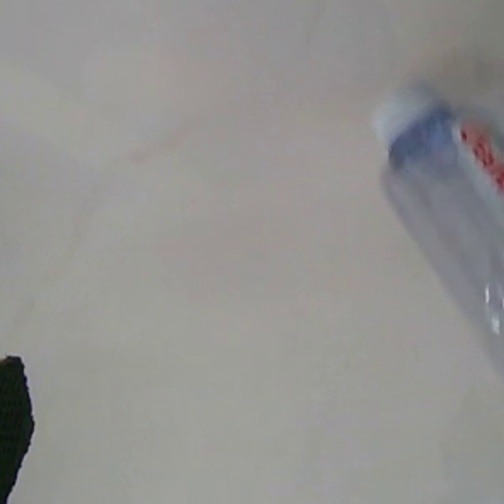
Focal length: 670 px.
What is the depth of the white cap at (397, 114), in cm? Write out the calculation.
Real size: about 2.9 cm
Endpoints: (375, 132), (430, 89)
Apparent size = sqrt((430 - 375)^2 + (132 - 89)^2) = 70 px
Distance = focal length * real size / apparent size = 670 * 2.9 / 70 = 27.8 cm
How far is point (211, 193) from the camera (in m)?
0.339
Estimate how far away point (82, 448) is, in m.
0.315
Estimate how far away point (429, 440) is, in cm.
26.9
